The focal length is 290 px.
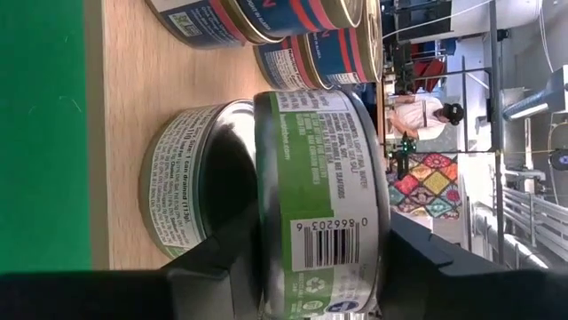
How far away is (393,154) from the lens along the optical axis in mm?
2997

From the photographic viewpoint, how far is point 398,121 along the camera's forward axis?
2825 millimetres

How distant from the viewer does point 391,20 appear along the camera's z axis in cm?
295.3

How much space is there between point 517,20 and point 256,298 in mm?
4939

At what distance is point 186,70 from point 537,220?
4.44 m

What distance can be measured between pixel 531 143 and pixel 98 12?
469.4cm

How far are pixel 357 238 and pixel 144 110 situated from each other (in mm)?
105

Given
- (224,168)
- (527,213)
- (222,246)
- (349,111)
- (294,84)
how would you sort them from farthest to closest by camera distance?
1. (527,213)
2. (294,84)
3. (224,168)
4. (349,111)
5. (222,246)

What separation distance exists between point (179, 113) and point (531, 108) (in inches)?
175.07

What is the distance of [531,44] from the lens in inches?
139.08

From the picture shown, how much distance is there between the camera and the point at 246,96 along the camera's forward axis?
0.20m

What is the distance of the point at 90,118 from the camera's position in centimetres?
11.1

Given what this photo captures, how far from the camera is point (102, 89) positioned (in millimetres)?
110

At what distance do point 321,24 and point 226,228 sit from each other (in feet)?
0.30

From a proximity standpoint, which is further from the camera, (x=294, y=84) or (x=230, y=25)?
(x=294, y=84)

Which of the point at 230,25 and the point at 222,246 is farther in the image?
the point at 230,25

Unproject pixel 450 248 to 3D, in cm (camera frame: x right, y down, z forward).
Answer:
(3.7, 2.0, 6.6)

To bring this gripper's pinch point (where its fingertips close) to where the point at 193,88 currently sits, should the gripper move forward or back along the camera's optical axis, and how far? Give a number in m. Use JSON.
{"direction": "forward", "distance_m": 0.045}

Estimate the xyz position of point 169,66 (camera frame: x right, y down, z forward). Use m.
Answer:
(-0.059, -0.046, 0.139)

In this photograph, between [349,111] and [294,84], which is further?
[294,84]

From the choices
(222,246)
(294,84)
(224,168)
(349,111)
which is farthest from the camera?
(294,84)

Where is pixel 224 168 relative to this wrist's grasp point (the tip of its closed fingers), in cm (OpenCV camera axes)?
(-3.7, -1.6, 0.6)

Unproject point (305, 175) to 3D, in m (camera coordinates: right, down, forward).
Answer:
(0.004, 0.004, 0.077)

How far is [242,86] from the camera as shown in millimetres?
200

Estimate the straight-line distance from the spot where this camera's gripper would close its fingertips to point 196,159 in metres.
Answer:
0.05

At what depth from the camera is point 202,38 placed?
140 millimetres

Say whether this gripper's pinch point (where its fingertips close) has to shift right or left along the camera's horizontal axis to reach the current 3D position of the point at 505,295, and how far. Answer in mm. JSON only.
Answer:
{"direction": "right", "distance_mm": 21}
